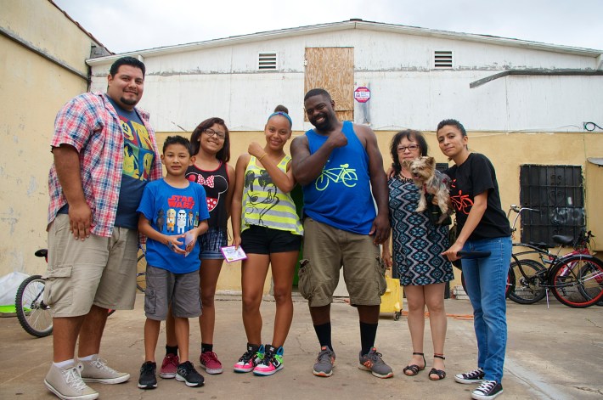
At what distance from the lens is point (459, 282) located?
25.8 ft

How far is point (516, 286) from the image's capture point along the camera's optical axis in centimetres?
736

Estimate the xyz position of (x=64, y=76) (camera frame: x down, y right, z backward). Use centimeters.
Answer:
(-213, -410, -773)

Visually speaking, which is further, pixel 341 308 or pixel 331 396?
pixel 341 308

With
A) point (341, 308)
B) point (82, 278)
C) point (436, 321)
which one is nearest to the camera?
point (82, 278)

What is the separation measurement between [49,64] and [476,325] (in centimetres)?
749

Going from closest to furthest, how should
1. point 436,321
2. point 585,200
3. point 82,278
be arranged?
1. point 82,278
2. point 436,321
3. point 585,200

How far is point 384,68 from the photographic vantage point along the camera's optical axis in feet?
27.5

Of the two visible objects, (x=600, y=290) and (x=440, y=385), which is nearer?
(x=440, y=385)

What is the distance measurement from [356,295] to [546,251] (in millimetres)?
5636

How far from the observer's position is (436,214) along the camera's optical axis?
9.82 ft

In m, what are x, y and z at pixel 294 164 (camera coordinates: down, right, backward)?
(-0.24, -0.05, -3.06)

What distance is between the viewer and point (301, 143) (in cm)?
314

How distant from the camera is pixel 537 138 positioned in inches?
320

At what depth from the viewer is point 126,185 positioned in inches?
111

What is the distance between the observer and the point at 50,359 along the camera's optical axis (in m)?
3.36

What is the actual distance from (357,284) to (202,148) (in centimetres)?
148

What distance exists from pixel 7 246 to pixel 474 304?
20.8ft

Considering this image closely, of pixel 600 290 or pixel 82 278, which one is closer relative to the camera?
pixel 82 278

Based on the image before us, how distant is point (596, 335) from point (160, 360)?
14.5 feet

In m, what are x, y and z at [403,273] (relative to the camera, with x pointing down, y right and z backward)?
(0.50, 0.71, -3.09)

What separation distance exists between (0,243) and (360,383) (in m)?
5.76

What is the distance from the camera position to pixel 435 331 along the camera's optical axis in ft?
9.90
